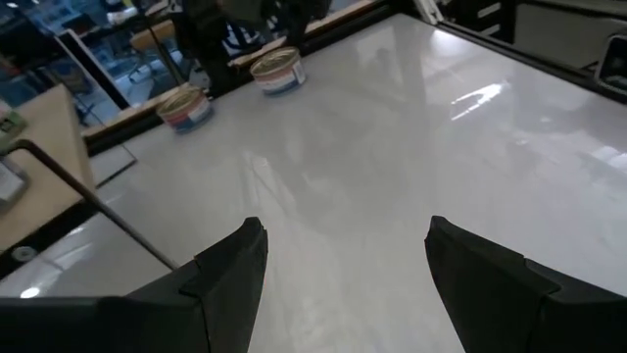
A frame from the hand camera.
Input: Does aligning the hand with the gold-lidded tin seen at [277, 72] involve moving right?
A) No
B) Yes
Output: A
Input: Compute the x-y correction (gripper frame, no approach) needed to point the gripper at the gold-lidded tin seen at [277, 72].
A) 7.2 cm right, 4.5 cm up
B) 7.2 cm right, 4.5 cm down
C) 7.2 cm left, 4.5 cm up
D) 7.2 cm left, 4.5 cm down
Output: C
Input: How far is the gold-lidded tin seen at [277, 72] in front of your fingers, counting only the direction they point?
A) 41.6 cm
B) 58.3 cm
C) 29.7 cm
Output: A
